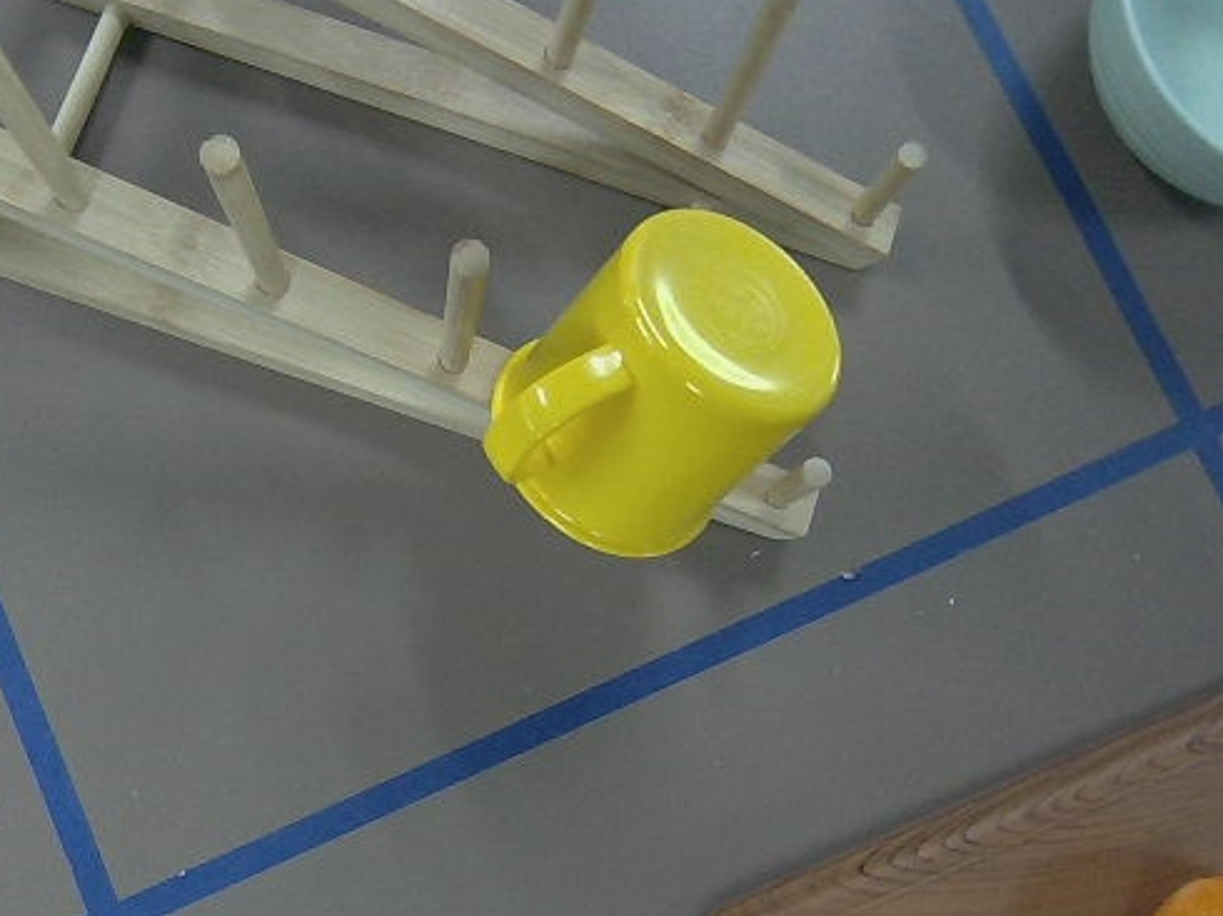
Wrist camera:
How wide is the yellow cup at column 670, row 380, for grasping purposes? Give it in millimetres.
About 65 millimetres.

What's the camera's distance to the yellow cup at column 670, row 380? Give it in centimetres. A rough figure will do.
Close to 28 centimetres.

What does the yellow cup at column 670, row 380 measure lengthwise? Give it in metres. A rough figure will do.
0.09 metres end to end.

